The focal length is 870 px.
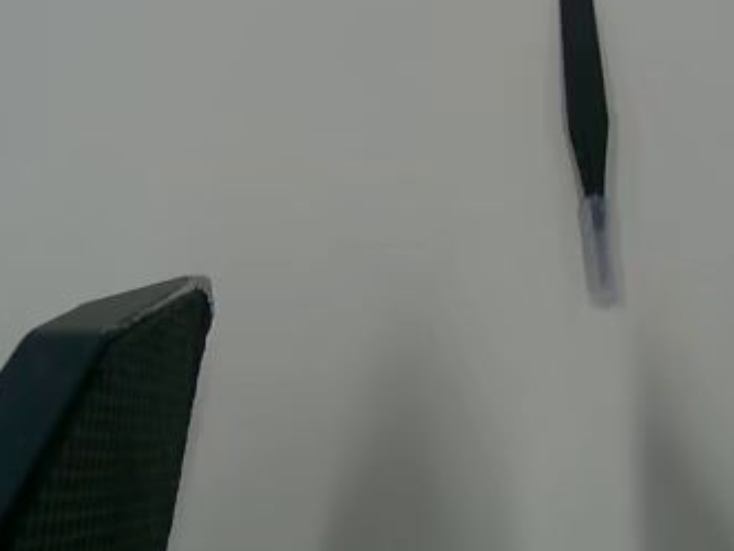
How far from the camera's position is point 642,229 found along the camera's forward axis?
0.15m

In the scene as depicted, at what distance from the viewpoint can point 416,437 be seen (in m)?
0.12

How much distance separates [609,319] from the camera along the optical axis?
13.4 centimetres

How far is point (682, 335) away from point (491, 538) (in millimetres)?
44

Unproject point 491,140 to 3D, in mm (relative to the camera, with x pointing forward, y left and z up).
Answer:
(161, -23, 25)

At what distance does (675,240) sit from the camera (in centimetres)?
14.4

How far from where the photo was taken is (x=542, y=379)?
12.8cm

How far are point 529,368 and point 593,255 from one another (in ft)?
0.08

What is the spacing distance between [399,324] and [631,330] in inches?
1.40

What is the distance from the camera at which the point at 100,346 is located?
0.07 metres

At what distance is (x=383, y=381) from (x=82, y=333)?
5.8 centimetres

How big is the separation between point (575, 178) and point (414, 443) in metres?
0.06

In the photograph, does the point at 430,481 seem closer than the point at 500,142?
Yes

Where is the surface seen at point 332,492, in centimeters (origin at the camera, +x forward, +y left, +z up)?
(11.6, 0.4, -2.8)

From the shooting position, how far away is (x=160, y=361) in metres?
0.09

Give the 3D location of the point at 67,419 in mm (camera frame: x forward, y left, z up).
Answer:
(67, 22, -10)

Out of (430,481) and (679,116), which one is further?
(679,116)

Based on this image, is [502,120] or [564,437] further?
[502,120]

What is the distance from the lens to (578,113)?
0.531ft

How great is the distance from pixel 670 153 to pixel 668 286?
0.108 ft

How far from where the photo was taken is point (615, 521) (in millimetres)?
114
